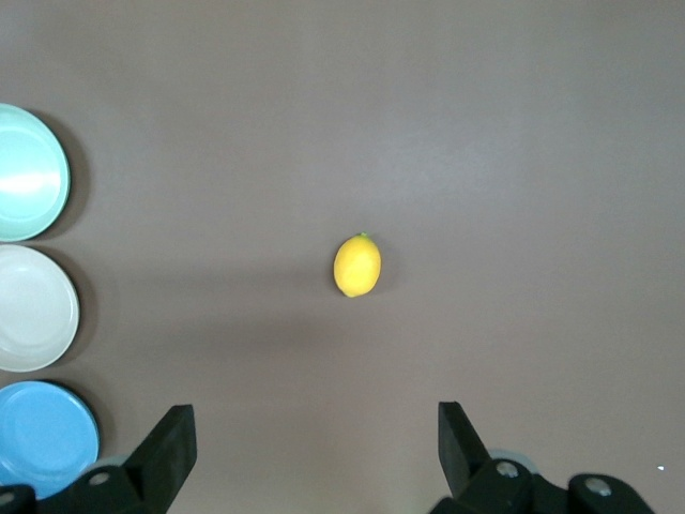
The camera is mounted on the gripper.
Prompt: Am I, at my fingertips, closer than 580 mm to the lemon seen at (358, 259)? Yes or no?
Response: Yes.

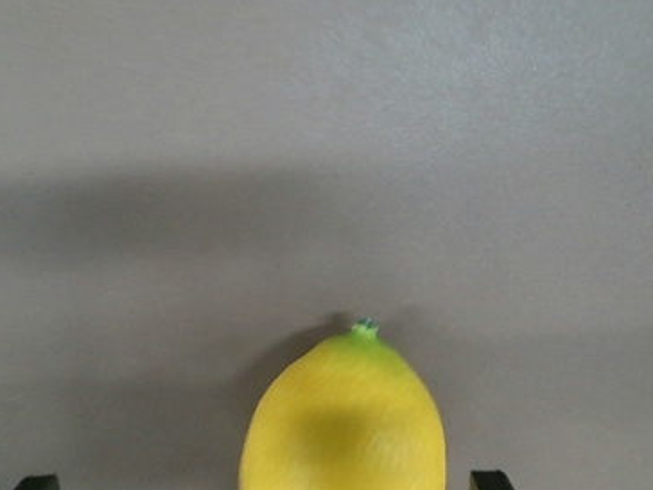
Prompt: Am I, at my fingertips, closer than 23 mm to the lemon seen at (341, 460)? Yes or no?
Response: No.

